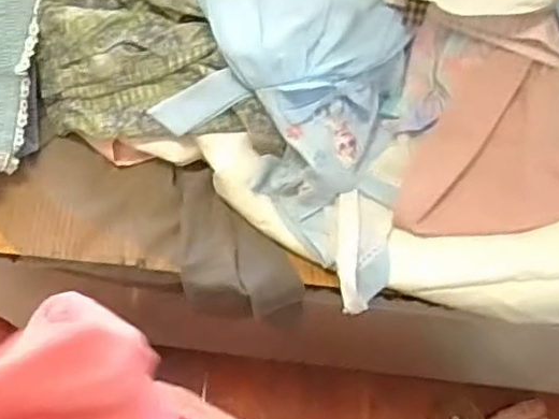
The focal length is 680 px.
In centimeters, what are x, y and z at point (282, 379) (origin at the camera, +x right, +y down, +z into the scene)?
(-0.1, 24.8, 103.9)

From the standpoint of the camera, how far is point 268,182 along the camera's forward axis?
2.267ft

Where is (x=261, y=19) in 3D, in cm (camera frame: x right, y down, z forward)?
(-1.8, -18.2, 65.3)

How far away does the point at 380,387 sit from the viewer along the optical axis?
1.063 metres

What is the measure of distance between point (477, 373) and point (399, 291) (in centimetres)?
59.0

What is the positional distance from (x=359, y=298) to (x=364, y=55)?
23.3 cm

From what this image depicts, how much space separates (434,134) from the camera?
731mm

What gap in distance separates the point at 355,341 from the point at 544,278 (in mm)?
424

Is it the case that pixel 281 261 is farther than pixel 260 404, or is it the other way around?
pixel 260 404

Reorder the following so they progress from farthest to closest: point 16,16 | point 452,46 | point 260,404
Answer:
1. point 260,404
2. point 452,46
3. point 16,16

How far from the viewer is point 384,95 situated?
75.5 centimetres

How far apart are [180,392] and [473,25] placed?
0.477m

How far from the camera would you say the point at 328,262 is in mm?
688

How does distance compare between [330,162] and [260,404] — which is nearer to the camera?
[330,162]

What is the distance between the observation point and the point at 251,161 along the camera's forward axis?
674mm

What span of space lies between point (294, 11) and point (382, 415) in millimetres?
653

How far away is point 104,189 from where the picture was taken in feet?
2.296

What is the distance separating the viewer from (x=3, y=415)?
9.1 centimetres

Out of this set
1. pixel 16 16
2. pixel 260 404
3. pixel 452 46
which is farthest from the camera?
pixel 260 404

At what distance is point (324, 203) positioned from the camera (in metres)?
0.688

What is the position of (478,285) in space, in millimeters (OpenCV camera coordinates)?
(178, 68, 679)

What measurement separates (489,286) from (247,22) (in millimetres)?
333
